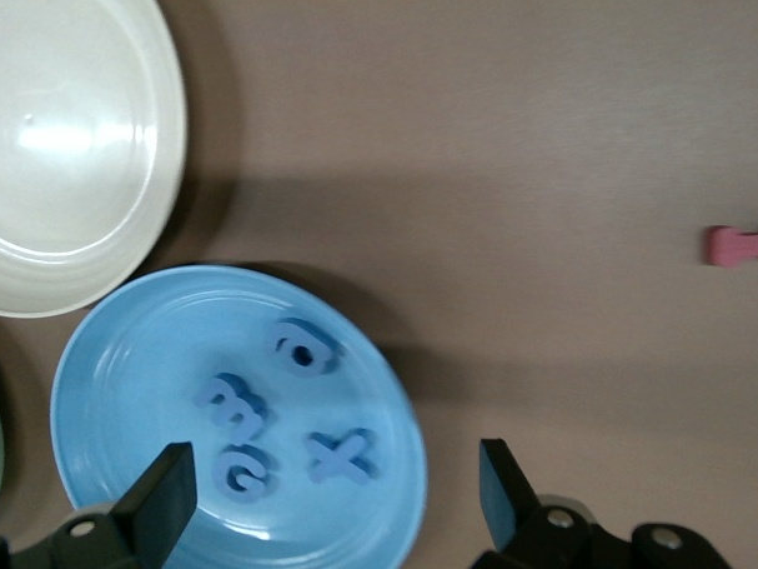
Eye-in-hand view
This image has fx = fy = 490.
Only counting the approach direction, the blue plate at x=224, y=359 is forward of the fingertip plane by 9.0 centimetres.
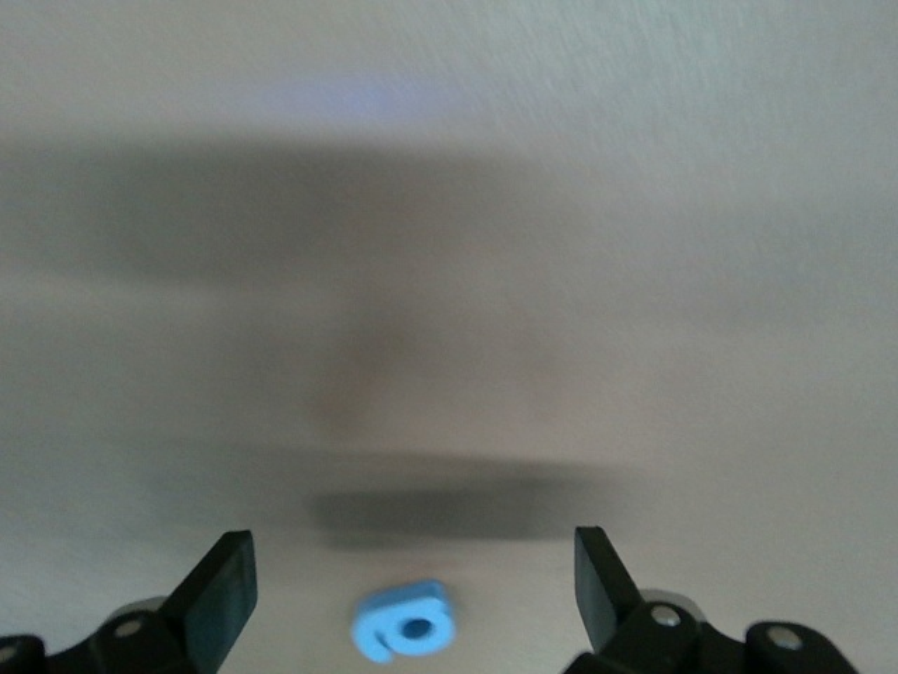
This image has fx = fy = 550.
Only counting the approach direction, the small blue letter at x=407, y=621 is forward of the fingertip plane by 1.3 centimetres.
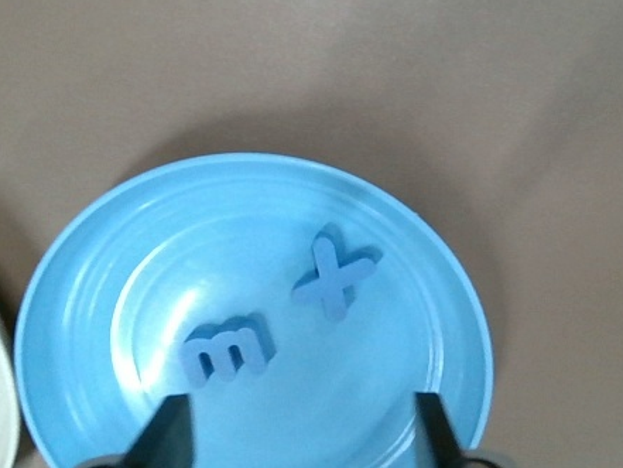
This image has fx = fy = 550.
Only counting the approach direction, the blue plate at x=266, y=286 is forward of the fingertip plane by 7.8 centimetres.
